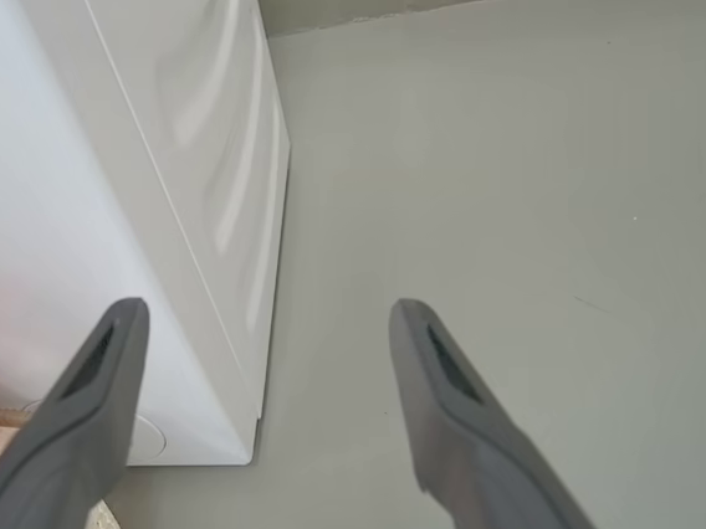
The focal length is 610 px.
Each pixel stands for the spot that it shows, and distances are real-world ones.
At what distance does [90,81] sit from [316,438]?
1.126ft

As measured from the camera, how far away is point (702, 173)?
640 millimetres

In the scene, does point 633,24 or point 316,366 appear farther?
point 633,24

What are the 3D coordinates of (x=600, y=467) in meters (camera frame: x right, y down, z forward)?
(0.166, 0.138, 0.462)

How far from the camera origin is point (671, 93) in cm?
72.8

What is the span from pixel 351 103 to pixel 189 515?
546 mm

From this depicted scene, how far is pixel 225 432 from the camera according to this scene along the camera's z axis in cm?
42.7

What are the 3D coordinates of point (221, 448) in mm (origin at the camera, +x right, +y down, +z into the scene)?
(-95, 133, 444)

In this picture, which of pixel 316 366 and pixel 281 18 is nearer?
pixel 316 366

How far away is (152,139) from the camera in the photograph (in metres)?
0.31

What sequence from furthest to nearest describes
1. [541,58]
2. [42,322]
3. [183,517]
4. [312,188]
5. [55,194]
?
[541,58]
[312,188]
[183,517]
[42,322]
[55,194]

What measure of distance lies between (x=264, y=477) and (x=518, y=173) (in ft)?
1.33

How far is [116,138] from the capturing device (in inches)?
10.58

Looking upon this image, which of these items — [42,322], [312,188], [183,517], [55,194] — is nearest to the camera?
[55,194]

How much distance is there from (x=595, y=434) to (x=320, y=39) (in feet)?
2.29

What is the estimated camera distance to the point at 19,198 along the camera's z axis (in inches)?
10.23

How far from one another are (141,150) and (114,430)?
242mm

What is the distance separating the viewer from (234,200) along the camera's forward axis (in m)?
0.47

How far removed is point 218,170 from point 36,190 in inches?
7.11

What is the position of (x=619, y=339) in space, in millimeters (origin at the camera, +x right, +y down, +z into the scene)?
(207, 58, 530)

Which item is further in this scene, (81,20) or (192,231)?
(192,231)

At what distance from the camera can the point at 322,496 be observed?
1.530 ft

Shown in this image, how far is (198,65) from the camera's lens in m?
0.39
